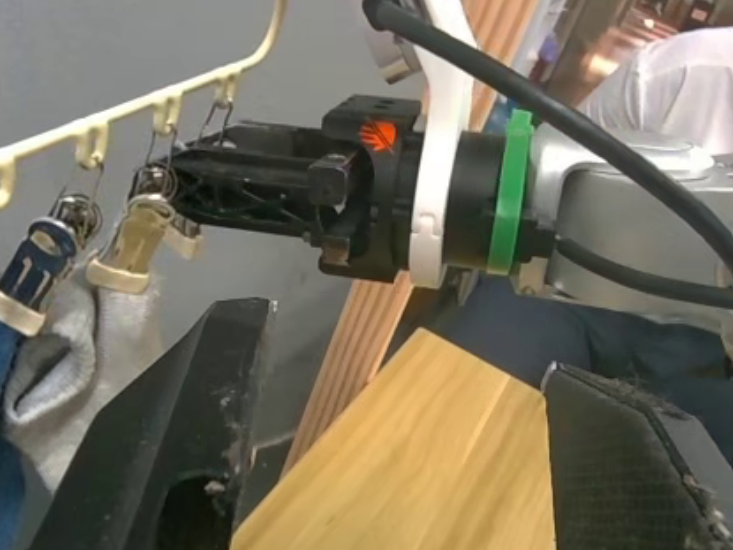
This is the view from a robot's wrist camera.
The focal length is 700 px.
Quick one: point column 364, row 163 or point column 638, row 404, which is farther out from the camera?
Answer:
Point column 364, row 163
Where along the depth axis is the white shirt, counting from the camera? Give it in centimetres. Write "N/A" for anything that's not in the picture.
Answer:
90.6 centimeters
